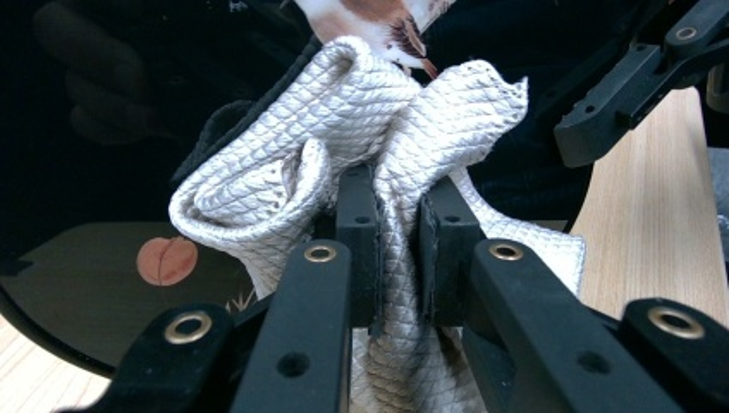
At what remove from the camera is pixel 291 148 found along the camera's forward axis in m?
0.098

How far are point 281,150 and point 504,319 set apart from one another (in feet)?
0.218

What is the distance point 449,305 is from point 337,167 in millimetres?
47

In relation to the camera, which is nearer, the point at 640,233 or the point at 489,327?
the point at 489,327

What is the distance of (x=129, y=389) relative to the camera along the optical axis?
49 mm

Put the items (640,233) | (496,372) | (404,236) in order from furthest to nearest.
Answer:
(640,233)
(404,236)
(496,372)

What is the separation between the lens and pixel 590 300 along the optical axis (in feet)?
0.677

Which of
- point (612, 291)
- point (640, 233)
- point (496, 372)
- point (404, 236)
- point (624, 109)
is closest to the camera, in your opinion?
point (496, 372)

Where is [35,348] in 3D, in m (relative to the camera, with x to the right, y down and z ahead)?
(-0.176, 0.077, 0.199)

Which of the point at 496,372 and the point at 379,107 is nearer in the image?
the point at 496,372

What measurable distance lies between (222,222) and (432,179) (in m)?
0.056

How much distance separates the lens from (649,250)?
227mm

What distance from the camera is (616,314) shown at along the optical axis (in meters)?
0.200

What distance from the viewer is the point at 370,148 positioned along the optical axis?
0.343 ft

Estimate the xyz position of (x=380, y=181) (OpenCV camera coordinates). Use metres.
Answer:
(0.005, -0.006, 0.097)

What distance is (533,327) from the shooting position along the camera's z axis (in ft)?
0.181

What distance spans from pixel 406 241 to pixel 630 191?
0.802ft

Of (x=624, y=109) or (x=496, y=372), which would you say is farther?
(x=624, y=109)

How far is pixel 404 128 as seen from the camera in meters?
0.098

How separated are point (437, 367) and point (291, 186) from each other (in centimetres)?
5.8

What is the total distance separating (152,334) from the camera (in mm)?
59

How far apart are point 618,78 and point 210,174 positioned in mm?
132

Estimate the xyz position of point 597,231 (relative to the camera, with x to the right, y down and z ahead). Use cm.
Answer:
(15.1, 1.6, 23.9)
